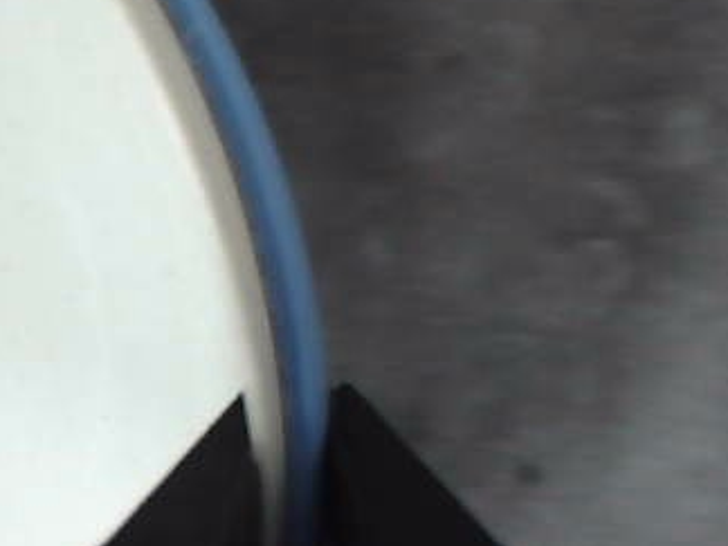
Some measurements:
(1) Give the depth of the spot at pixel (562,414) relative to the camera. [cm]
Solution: 20.6 cm.
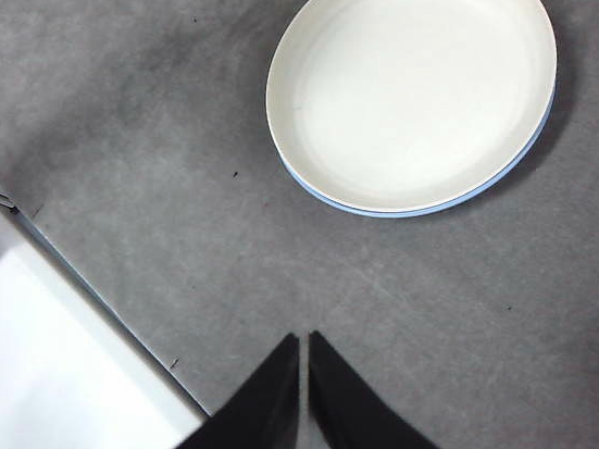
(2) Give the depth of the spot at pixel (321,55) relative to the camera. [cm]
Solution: 41.1 cm.
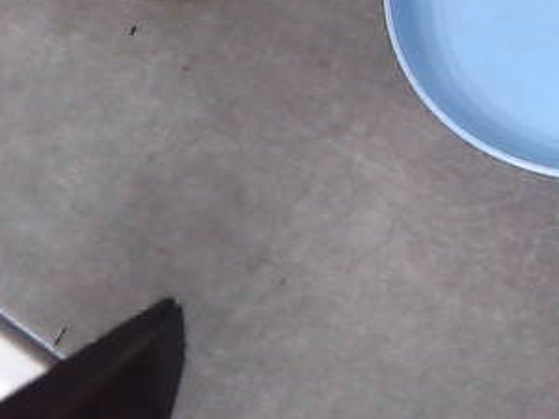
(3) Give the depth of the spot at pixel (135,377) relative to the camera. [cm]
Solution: 11.0 cm.
